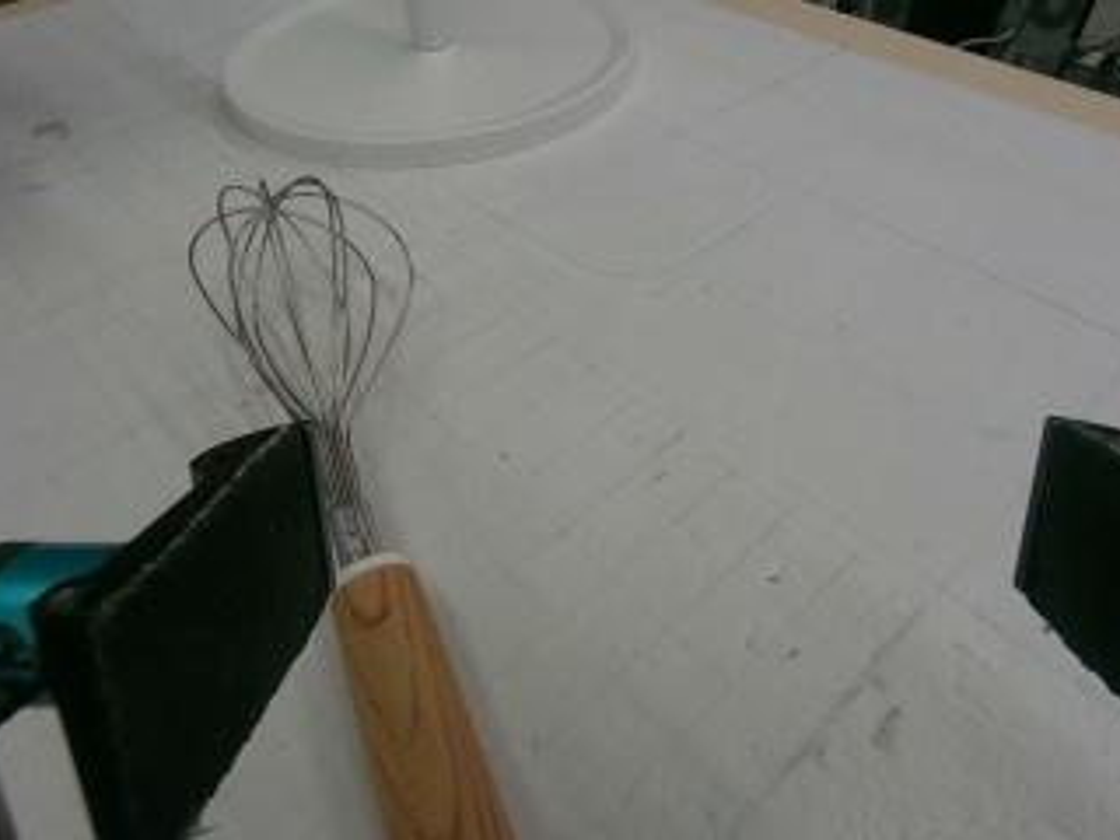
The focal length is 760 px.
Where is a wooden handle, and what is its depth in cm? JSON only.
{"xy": [439, 799], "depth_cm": 13.9}
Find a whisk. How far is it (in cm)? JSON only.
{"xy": [299, 260], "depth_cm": 28.4}
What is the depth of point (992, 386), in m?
0.225
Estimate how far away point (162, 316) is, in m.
0.264
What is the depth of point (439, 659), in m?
0.160
